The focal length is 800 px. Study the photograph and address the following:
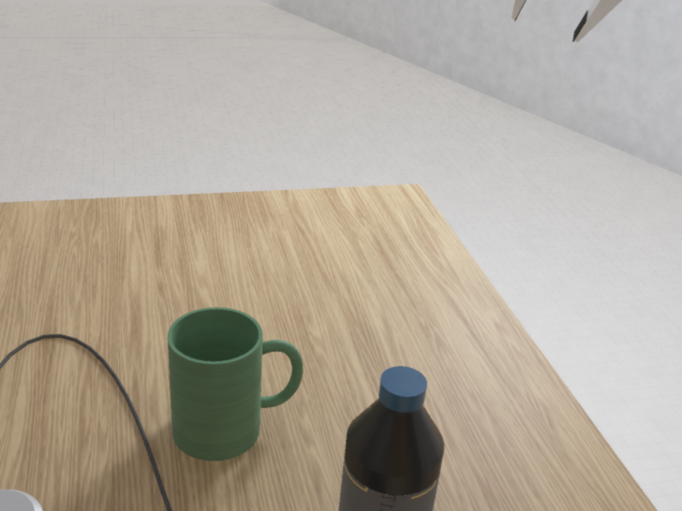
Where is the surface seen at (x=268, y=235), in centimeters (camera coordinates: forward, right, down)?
(99.4, -9.0, -2.5)

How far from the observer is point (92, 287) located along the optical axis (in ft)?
2.846

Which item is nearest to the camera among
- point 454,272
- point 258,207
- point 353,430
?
point 353,430

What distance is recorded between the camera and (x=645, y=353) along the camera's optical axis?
2.049m

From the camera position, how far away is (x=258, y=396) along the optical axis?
0.664m

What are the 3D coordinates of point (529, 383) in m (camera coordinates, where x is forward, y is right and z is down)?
(0.783, 0.184, 0.125)

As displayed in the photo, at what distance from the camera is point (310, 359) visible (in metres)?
0.789

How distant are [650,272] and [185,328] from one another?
79.89 inches

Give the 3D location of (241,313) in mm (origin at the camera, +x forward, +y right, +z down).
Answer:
(672, -84, 48)

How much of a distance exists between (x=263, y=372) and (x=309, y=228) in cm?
29.1

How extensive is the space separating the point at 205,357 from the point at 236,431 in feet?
0.252

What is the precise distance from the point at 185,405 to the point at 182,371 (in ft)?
0.113

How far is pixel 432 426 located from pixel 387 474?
0.044m

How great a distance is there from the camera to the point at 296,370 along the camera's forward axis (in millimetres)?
679

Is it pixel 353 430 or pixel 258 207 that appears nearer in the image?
pixel 353 430

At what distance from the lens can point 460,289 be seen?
919 mm

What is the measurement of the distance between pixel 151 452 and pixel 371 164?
2.336 metres

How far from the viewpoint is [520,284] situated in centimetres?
229.1

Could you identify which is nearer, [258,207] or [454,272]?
[454,272]

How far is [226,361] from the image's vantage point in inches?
24.22

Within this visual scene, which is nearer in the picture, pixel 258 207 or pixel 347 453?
pixel 347 453

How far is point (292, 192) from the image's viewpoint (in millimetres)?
1100

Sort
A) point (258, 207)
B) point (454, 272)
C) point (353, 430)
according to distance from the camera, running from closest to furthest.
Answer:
point (353, 430) < point (454, 272) < point (258, 207)
